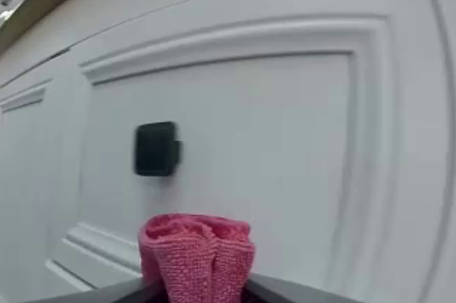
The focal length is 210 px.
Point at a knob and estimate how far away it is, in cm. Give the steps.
Pixel: (156, 147)
Endpoints: (157, 123), (157, 177)
Span in the image = 177 - 123 = 54 px
Actual span ≈ 3.1 cm
Distance = focal length * actual span / span in the image = 210 * 3.1 / 54 = 12.1 cm
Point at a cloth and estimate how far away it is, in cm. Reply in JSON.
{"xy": [195, 302], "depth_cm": 8.0}
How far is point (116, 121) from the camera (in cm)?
15.9
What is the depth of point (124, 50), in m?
0.15
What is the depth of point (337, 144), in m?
0.10
